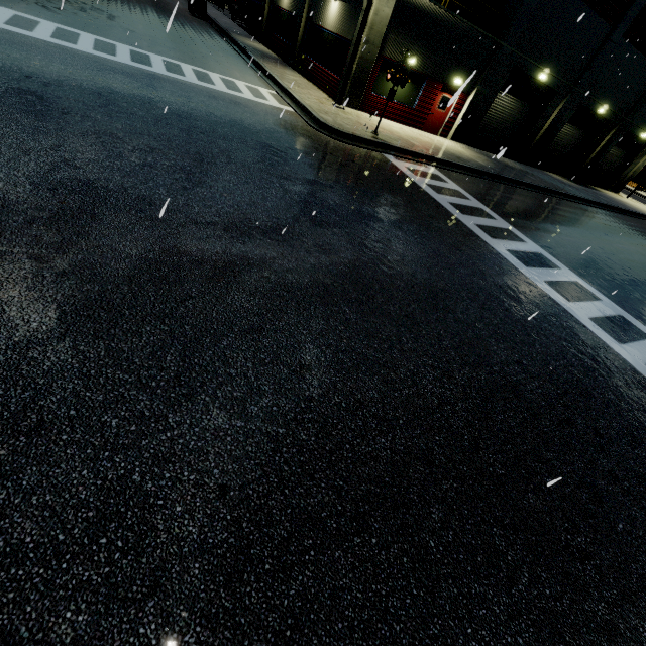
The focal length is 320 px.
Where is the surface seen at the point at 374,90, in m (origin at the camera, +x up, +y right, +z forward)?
(12.20, 2.73, 16.94)

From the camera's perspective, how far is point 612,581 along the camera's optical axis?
124 inches

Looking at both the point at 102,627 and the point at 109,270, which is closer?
the point at 102,627

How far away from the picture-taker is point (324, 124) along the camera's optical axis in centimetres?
1230

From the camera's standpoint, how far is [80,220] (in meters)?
4.39

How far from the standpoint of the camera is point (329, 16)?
57.4ft

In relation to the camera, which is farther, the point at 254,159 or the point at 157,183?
the point at 254,159

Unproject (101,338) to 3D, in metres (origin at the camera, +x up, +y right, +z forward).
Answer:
(-0.16, -2.23, 3.24)

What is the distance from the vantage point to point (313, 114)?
503 inches

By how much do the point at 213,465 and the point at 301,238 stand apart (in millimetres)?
4300

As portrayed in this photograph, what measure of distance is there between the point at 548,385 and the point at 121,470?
585 cm

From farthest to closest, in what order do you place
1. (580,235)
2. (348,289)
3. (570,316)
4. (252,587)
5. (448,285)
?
(580,235), (570,316), (448,285), (348,289), (252,587)

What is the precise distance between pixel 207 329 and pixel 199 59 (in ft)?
54.9

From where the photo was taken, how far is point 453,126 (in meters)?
20.1

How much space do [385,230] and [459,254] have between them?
2.02m

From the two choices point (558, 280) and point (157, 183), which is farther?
point (558, 280)

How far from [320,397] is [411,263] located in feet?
13.7

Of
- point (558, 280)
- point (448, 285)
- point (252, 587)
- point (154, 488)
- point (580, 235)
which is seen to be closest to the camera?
point (252, 587)

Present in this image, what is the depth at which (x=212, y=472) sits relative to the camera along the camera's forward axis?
2701 mm

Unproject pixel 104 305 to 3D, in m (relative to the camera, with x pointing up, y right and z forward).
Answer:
(0.19, -2.39, 3.54)

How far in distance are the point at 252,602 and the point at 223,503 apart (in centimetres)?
67

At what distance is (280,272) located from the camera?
16.5ft

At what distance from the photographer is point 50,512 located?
221 cm
